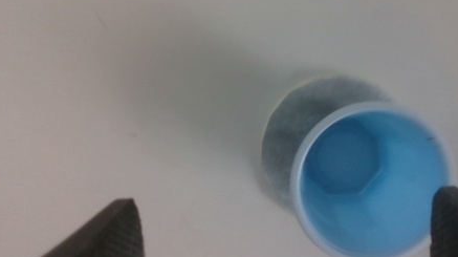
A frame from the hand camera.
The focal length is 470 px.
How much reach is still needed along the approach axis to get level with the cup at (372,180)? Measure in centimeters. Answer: 13.4 centimeters
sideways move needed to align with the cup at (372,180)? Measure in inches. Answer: 2.0 inches to the right
